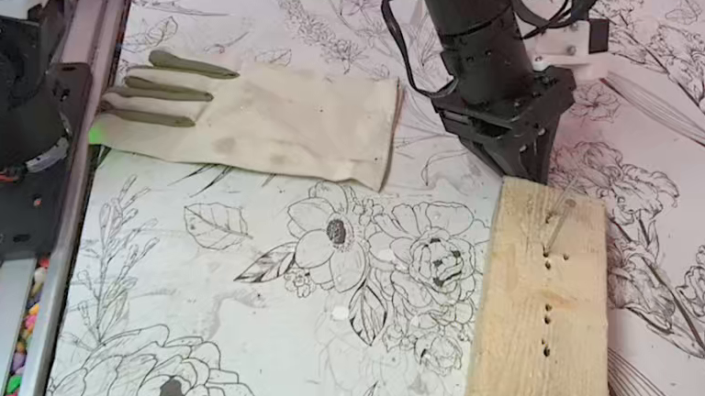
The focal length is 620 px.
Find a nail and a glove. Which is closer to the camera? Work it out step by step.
Nail: pixel (560, 216), depth ≈ 46.0 cm
Glove: pixel (259, 119), depth ≈ 54.5 cm
Comparison: 46.0 < 54.5
Answer: nail
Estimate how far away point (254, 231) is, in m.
0.47
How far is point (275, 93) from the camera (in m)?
0.57
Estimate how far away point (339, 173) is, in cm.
51.3
